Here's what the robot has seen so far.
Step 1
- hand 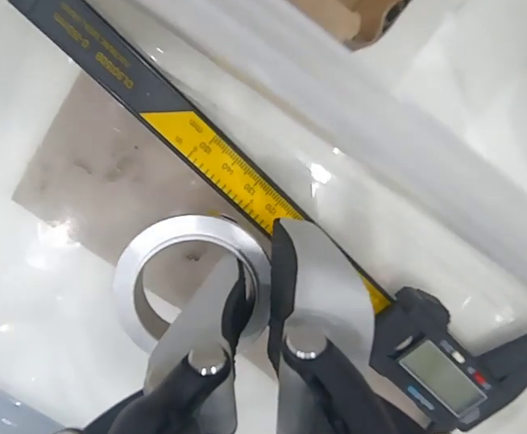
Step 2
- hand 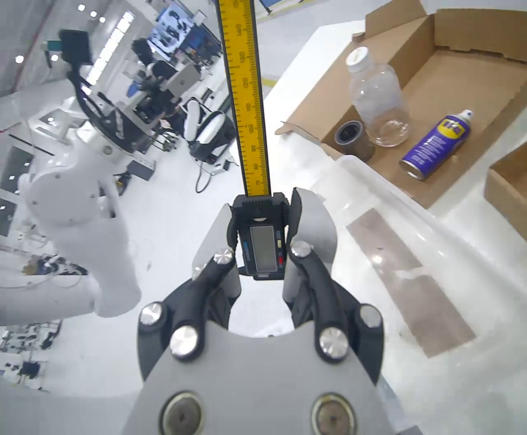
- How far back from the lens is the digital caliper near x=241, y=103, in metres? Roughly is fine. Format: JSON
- {"value_m": 0.10}
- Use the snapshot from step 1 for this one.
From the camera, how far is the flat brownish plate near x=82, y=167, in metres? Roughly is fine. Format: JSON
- {"value_m": 0.14}
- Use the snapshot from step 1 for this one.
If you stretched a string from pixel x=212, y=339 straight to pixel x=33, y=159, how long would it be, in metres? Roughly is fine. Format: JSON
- {"value_m": 0.10}
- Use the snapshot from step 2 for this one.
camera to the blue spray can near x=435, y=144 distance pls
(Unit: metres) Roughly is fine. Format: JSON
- {"value_m": 0.27}
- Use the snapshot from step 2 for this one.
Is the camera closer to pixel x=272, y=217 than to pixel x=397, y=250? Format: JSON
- {"value": true}
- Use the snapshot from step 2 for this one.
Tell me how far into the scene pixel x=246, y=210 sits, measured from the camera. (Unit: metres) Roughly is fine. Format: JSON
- {"value_m": 0.12}
